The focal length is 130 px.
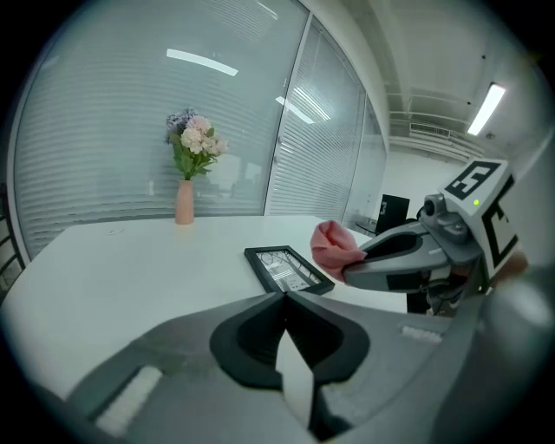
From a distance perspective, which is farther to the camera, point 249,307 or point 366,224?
point 366,224

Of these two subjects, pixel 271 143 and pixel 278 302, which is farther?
pixel 271 143

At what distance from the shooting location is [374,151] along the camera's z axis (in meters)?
1.600

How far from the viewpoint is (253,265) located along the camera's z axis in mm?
223

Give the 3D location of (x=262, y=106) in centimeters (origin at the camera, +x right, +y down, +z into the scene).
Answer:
(-7.5, -50.0, 44.4)

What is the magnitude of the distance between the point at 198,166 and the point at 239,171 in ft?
0.736

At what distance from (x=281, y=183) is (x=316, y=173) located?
1.047 ft

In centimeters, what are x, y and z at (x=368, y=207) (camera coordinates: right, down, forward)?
(166.4, -29.4, 216.2)

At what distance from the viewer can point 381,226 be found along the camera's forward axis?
4.547 ft

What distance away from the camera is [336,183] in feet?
3.419

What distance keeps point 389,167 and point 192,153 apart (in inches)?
143.80

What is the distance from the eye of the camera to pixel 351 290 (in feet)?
0.703

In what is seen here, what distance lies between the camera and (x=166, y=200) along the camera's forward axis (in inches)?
13.90

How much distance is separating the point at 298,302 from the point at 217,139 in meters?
0.366

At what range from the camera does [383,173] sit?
8.032 feet

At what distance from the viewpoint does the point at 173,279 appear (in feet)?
0.500

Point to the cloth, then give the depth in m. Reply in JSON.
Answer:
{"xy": [331, 247], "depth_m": 0.130}

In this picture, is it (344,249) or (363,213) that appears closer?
(344,249)
